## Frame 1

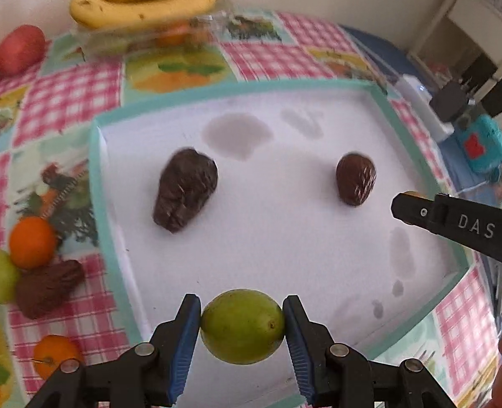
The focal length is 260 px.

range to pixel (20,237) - 12 cm
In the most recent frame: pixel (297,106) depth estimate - 24 cm
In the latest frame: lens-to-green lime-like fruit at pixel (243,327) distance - 9 cm
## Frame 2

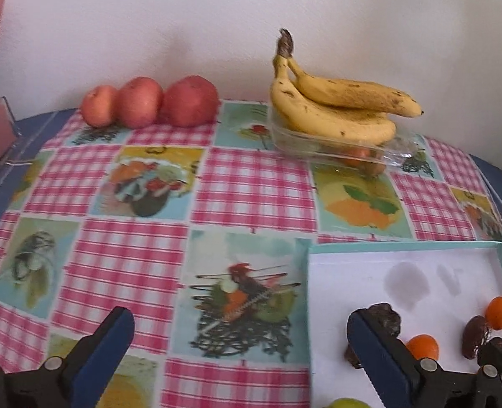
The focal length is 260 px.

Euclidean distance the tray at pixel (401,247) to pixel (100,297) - 29 cm
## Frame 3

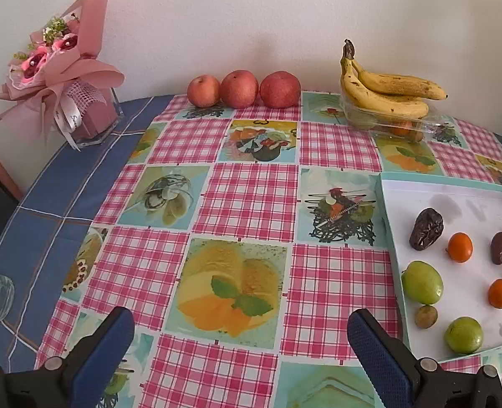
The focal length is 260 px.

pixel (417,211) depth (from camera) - 29 cm
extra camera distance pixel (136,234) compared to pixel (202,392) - 13 cm
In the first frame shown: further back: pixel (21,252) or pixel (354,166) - pixel (354,166)
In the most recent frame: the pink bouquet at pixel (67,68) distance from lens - 31 cm
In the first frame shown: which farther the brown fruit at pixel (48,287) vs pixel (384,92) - pixel (384,92)
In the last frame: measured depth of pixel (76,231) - 34 cm
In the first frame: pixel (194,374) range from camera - 13 cm
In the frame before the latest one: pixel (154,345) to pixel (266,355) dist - 9 cm
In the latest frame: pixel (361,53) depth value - 43 cm
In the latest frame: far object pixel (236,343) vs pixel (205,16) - pixel (205,16)
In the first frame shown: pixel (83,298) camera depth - 14 cm
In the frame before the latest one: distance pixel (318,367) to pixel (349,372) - 3 cm
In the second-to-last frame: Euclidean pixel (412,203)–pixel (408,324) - 16 cm
